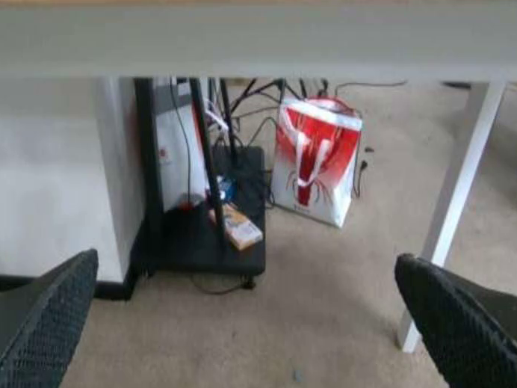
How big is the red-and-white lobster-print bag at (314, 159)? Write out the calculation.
Actual size ≈ 27.9 cm
Edge pixels: (275, 153), (354, 165)
Size in pixels = √((354 − 275)² + (165 − 153)²) = 80 px
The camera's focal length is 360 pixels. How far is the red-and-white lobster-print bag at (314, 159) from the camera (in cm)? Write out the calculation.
Depth = focal length × actual size / size in pixels = 360 × 27.9 / 80 = 125.5 cm
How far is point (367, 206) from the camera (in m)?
1.42
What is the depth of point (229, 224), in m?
1.16
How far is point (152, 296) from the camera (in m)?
1.10
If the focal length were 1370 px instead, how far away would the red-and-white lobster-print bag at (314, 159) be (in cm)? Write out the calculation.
Depth = focal length × actual size / size in pixels = 1370 × 27.9 / 80 = 477.8 cm
